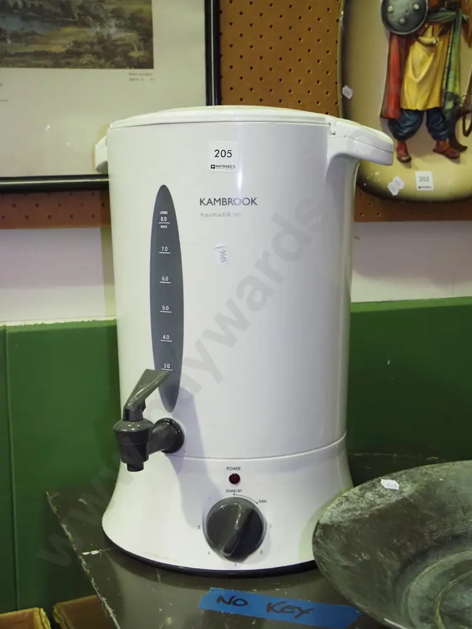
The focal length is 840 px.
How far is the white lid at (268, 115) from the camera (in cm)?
82.5
